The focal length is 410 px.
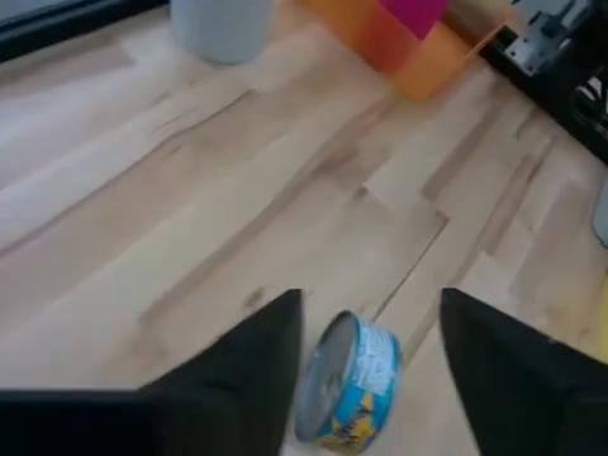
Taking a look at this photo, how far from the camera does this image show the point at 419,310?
351 millimetres

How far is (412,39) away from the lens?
426 millimetres

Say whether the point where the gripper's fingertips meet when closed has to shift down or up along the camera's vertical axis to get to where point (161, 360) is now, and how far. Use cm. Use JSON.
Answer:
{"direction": "down", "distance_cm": 6.8}

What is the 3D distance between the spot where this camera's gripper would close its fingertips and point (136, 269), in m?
0.239

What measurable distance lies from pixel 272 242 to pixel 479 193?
243 mm

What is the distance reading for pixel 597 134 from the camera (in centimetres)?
52.3

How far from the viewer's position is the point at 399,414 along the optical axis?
306mm

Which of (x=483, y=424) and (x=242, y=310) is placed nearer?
(x=483, y=424)

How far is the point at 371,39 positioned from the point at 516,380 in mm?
459

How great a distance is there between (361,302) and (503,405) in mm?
271

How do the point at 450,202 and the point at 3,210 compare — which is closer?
the point at 3,210

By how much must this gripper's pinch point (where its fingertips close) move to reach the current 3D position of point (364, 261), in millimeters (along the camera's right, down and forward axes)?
(34, 9, 250)

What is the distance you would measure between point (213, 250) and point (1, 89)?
0.206 meters

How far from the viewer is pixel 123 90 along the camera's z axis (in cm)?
36.7

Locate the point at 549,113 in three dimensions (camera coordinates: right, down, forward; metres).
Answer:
(0.342, -0.160, 0.543)

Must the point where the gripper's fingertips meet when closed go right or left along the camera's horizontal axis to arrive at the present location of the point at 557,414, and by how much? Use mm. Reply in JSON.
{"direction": "right", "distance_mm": 17}

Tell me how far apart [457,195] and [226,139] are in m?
0.243

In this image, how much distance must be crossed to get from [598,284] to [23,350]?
0.525 m

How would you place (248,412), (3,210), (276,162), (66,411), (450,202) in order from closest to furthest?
1. (66,411)
2. (248,412)
3. (3,210)
4. (276,162)
5. (450,202)

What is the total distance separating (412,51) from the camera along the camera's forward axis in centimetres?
43.4

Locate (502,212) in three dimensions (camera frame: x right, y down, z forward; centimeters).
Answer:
(21.8, -1.7, 43.3)

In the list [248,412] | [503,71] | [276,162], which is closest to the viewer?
[248,412]

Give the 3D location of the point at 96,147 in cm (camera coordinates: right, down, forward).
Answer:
(-16.2, -6.3, 33.6)

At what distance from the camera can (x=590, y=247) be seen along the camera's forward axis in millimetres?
450

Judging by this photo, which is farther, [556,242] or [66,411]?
[556,242]

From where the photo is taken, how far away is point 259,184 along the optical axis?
363 mm

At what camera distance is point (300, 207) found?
0.364 meters
